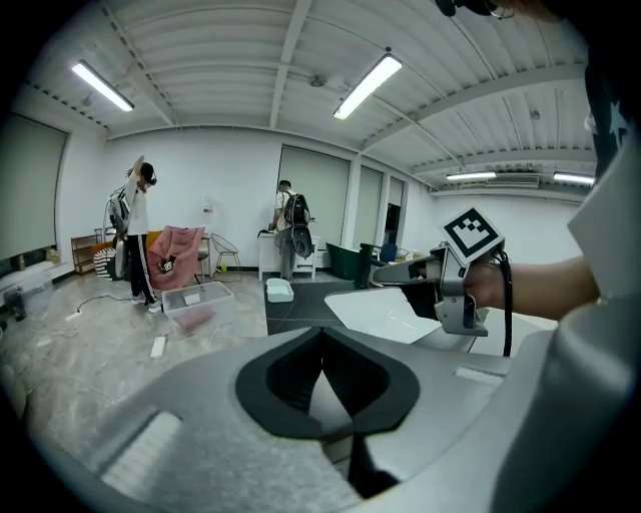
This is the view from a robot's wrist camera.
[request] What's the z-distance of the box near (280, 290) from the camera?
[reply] 44.9 cm
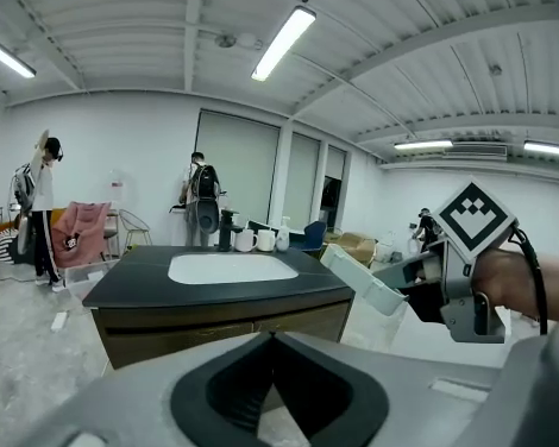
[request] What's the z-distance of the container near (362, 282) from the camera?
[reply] 20.1 cm
